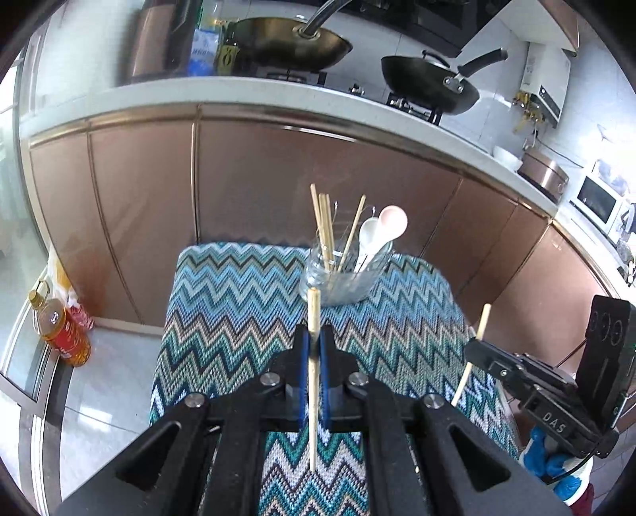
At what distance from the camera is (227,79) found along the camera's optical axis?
287mm

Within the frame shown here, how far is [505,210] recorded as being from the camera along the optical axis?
21.70 inches

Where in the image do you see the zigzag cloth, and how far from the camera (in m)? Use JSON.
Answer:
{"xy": [239, 310], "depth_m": 0.387}

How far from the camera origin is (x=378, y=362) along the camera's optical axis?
369 millimetres

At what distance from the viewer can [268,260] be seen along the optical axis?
0.492 m

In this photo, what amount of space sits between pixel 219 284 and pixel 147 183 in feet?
0.851

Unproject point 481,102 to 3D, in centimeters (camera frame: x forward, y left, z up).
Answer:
(78.5, -82.8, 81.8)

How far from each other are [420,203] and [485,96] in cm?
96.2

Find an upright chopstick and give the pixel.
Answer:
(313, 357)

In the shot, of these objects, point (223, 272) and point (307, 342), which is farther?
point (223, 272)

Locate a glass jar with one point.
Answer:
[342,278]

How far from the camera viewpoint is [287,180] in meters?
0.439

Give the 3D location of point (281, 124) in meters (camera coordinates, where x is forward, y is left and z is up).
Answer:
(0.361, 0.056, 0.243)

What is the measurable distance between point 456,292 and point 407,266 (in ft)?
1.249

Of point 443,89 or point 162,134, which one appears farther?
point 443,89

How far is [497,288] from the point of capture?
834mm

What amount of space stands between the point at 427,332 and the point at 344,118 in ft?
1.403

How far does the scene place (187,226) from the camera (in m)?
0.470

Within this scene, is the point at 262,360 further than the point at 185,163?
No

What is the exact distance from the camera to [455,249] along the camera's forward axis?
2.077 ft
